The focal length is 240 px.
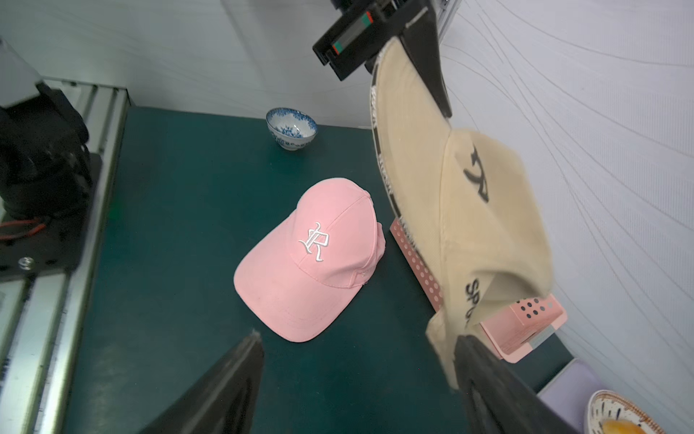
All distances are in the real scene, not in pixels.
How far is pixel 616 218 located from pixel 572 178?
3.86 inches

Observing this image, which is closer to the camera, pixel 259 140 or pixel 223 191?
pixel 223 191

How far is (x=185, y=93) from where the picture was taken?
0.55 m

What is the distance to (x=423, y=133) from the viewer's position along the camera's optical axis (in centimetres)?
16.3

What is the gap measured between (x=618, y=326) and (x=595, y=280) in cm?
8.2

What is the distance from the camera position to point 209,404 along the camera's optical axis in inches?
2.62

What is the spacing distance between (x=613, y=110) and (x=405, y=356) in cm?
55.8

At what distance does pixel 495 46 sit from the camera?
61.3 centimetres

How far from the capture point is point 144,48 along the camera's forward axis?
47.3cm

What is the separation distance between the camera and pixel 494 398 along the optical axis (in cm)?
7.5

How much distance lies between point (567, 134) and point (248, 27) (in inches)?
27.54

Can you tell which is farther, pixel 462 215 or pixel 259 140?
pixel 259 140

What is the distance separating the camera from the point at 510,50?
587 mm

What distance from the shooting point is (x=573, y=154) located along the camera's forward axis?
500 mm

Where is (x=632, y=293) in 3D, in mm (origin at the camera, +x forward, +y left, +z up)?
(438, -502, -139)

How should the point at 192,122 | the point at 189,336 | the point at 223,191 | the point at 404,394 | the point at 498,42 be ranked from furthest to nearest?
the point at 498,42 > the point at 192,122 > the point at 223,191 > the point at 404,394 > the point at 189,336

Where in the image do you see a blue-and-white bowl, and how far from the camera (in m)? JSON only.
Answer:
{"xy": [290, 128], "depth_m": 0.611}

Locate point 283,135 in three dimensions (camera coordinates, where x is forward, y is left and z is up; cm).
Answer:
(55.1, 16.0, 16.0)

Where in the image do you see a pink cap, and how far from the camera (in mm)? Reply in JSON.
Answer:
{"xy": [315, 255], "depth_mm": 343}
